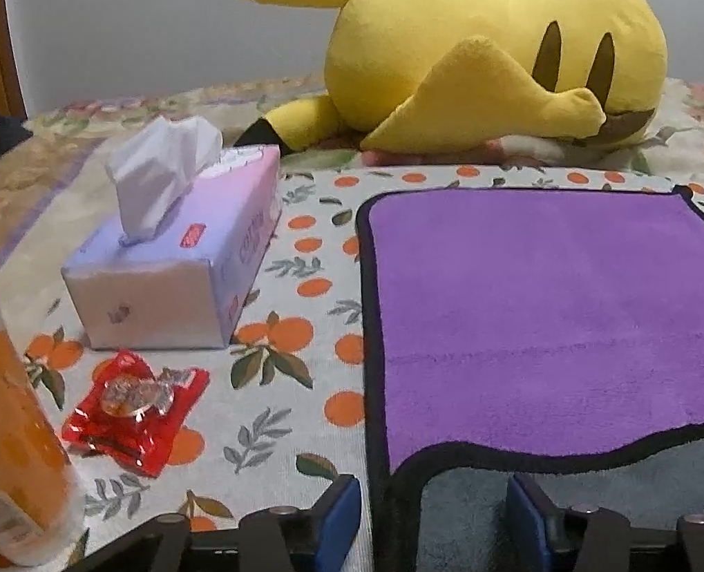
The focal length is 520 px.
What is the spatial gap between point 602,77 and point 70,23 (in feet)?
5.418

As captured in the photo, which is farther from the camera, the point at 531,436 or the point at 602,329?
the point at 602,329

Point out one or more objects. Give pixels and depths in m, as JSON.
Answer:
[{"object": "tissue box", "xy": [177, 255], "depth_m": 0.242}, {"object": "red candy bag", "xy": [136, 407], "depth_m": 0.216}, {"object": "yellow plush toy", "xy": [488, 48], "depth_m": 0.395}, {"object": "purple towel", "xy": [571, 311], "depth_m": 0.269}]

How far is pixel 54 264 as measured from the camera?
0.393m

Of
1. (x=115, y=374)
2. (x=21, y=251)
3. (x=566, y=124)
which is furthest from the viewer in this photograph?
(x=566, y=124)

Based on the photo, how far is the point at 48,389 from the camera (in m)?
0.247

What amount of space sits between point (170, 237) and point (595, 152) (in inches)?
19.05

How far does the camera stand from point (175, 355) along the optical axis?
265mm

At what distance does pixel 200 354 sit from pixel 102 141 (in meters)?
0.511

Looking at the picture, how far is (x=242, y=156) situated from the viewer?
342 millimetres

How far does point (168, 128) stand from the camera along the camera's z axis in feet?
0.800

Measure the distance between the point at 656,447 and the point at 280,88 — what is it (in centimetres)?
77.4

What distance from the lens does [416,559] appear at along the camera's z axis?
5.18 inches

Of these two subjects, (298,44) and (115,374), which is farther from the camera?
(298,44)

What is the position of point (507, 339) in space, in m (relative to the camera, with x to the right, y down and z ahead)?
(0.079, 0.026, 0.252)

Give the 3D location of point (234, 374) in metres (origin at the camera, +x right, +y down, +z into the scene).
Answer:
(-0.059, 0.042, 0.250)

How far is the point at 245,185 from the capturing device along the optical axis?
1.000ft

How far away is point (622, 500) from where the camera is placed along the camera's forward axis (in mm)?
153
